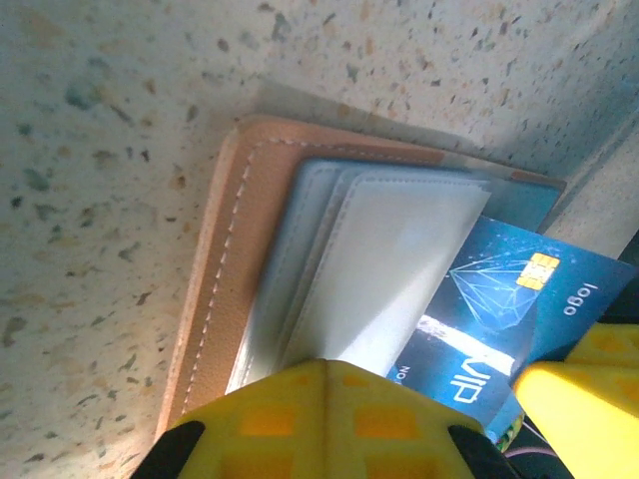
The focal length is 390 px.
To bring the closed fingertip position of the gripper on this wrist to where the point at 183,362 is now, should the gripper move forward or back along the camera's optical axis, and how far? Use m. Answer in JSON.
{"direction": "back", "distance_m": 0.022}

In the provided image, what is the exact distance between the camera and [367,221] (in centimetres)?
7.6

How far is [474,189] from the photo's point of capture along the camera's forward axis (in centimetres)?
9.8

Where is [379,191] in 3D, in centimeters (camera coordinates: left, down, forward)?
(-1.1, -0.9, 7.3)

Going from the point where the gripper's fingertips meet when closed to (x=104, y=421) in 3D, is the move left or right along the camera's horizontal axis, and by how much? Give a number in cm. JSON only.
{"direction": "left", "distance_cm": 4.2}

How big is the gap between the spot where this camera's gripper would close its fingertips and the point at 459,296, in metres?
0.053

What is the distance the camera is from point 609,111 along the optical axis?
6.75 inches

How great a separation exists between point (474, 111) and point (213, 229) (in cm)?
7.6

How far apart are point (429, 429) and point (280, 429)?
25 mm

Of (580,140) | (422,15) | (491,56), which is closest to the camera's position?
(422,15)

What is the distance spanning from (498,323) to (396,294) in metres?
0.043

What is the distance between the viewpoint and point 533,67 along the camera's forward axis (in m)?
0.108

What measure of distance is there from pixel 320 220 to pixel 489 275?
2.82 inches

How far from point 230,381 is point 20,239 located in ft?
0.155

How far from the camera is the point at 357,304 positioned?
9.1cm

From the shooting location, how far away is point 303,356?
87 millimetres

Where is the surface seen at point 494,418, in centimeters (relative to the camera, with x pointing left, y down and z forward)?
(-6.2, 6.4, 13.7)

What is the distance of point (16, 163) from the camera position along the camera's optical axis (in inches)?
1.72

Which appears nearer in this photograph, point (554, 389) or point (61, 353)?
point (61, 353)

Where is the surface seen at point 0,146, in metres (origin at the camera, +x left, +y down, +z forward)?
(0.035, -0.010, 0.042)

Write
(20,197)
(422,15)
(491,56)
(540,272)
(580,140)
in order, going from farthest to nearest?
(580,140)
(540,272)
(491,56)
(422,15)
(20,197)

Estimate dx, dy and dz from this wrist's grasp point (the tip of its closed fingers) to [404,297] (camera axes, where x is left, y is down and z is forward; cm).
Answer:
(-2.2, -1.8, 1.3)

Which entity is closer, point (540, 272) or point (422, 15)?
point (422, 15)

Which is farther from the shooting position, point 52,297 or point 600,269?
point 600,269

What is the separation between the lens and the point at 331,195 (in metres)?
0.067

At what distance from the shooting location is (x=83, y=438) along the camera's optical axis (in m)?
0.071
